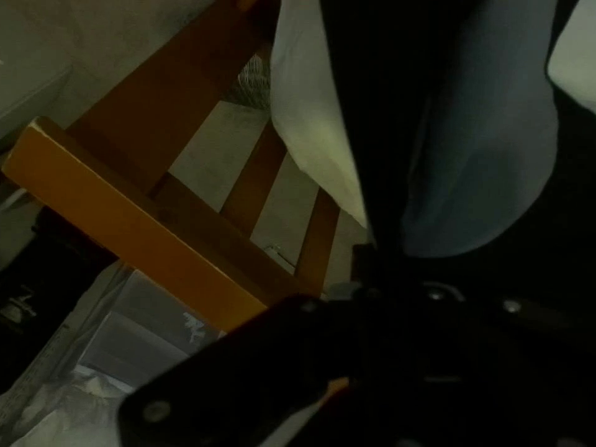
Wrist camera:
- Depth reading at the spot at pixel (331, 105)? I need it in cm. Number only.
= 41.8
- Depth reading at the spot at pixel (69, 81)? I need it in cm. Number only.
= 145.1
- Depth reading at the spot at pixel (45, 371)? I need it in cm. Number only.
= 148.3
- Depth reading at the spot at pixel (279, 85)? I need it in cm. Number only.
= 44.9
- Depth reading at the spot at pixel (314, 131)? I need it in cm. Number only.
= 44.0
